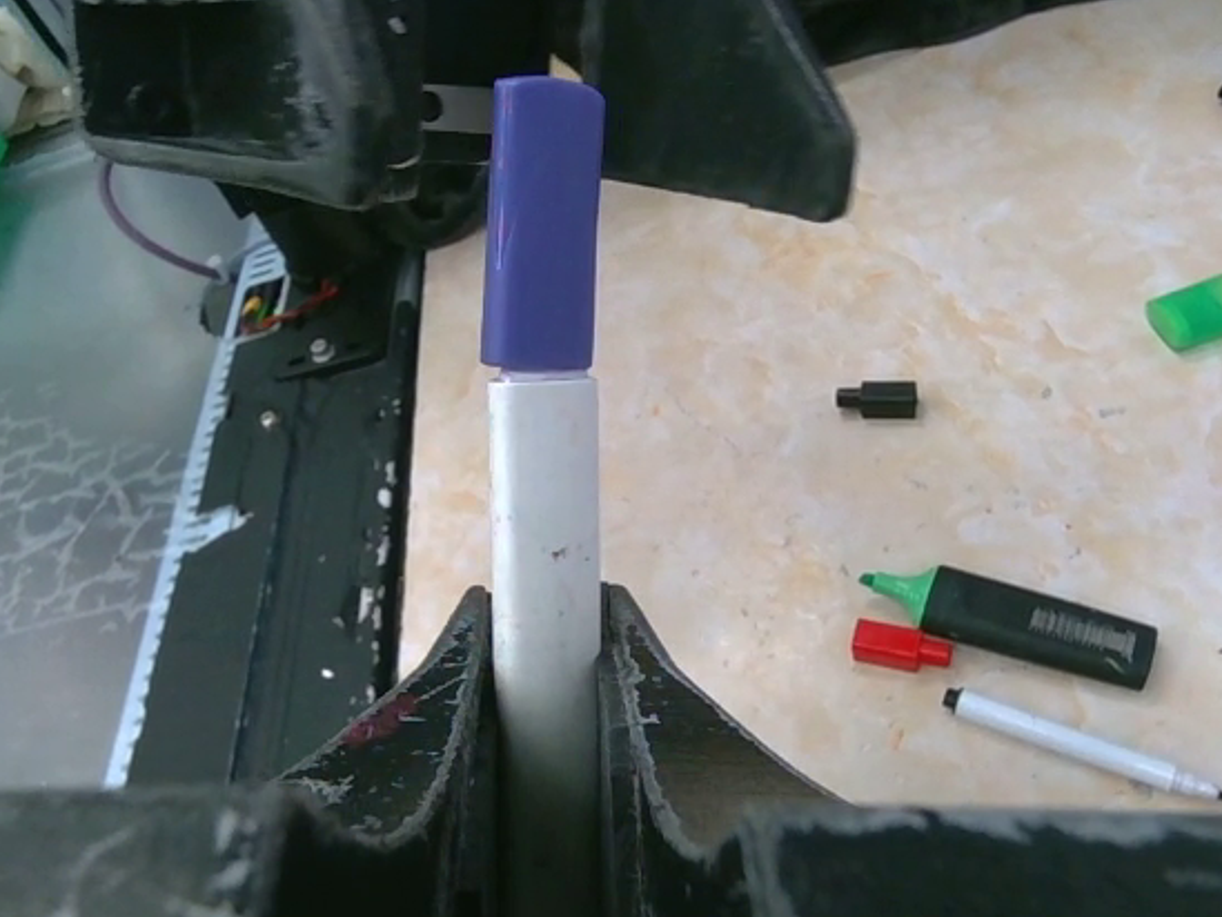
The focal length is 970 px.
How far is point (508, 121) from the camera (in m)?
0.10
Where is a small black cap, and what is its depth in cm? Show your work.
Position in the image: (878, 399)
Edges: (835, 400), (918, 400)
Span in the image = 918 - 835 = 83 px
True span ≈ 3.4 cm
Distance = focal length × true span / span in the image = 970 × 3.4 / 83 = 39.7 cm
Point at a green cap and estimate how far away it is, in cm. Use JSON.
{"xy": [1200, 310], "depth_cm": 38.8}
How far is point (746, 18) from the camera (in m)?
0.14
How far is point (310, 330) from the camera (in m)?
0.57
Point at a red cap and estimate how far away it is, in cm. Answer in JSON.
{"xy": [898, 646], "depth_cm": 34.4}
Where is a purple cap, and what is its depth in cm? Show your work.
Position in the image: (541, 225)
Edges: (536, 369), (549, 76)
Span in the image = √((549 - 536)² + (369 - 76)²) = 293 px
True span ≈ 3.0 cm
Distance = focal length × true span / span in the image = 970 × 3.0 / 293 = 9.9 cm
